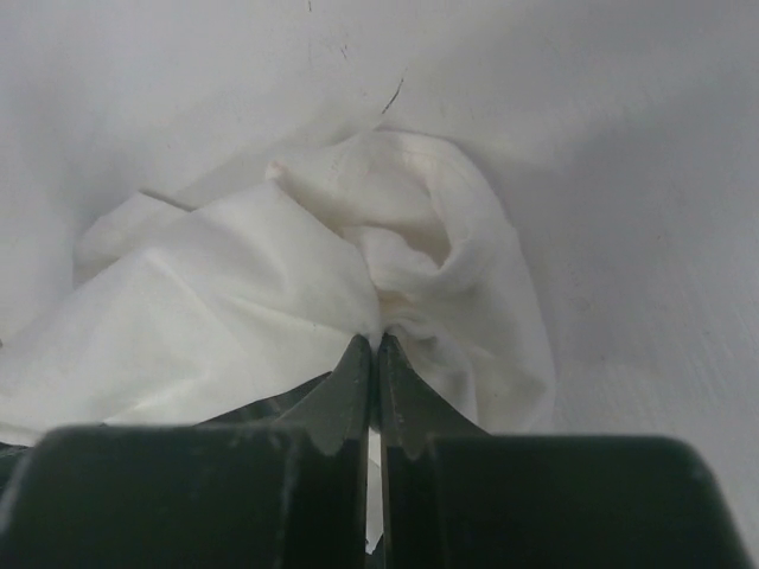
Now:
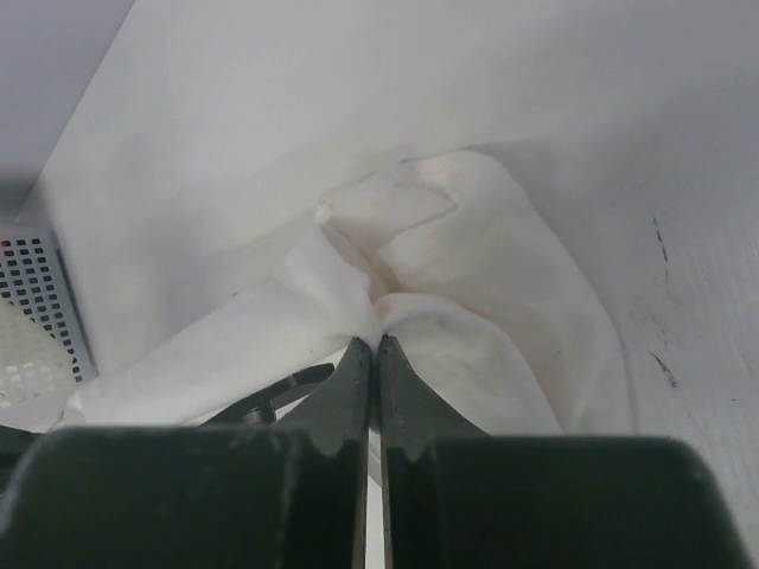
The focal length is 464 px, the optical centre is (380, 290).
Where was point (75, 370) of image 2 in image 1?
out of view
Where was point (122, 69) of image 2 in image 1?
out of view
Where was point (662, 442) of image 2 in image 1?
on the gripper
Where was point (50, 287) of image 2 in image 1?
out of view
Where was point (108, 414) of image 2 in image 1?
out of view
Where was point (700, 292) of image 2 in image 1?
out of view
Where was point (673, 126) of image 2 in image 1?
out of view
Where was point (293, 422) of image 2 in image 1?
on the gripper
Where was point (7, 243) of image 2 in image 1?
out of view
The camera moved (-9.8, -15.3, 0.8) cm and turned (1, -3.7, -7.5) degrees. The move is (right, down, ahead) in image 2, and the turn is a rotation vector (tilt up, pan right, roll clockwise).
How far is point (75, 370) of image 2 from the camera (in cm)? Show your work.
In image 1: out of view, so can't triangulate
Estimated depth ~ 50.1 cm
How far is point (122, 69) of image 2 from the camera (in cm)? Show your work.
In image 1: out of view, so can't triangulate
Estimated depth ~ 33.6 cm
